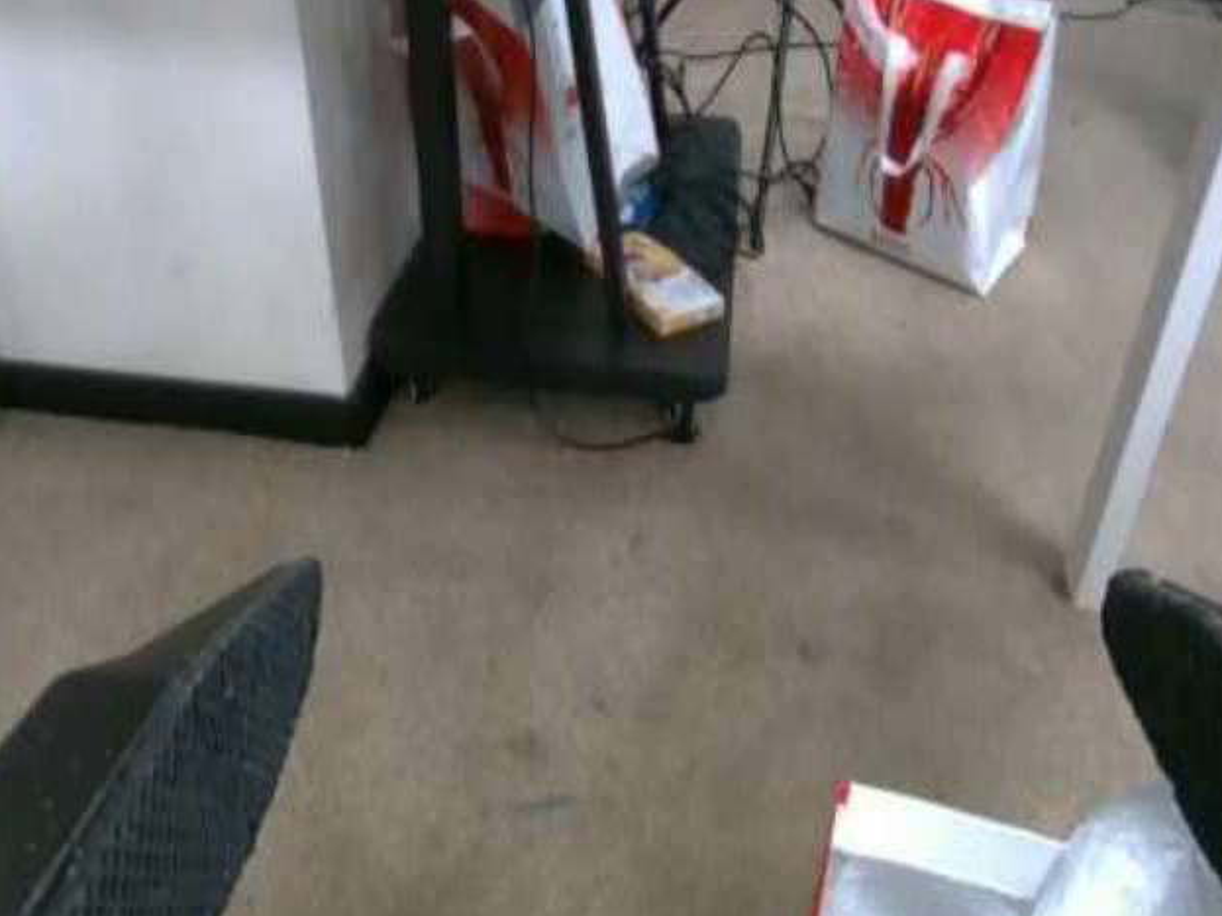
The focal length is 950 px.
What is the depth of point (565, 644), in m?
0.90
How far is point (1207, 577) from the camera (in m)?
0.99
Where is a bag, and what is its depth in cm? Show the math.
Location: (948, 51)
Endpoints: (832, 107), (1041, 138)
Size in pixels = √((1041 - 832)² + (138 - 107)²) = 211 px
Actual size ≈ 30.2 cm
Distance from the camera = focal length · actual size / size in pixels = 950 · 30.2 / 211 = 136.0 cm
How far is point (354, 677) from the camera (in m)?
0.86
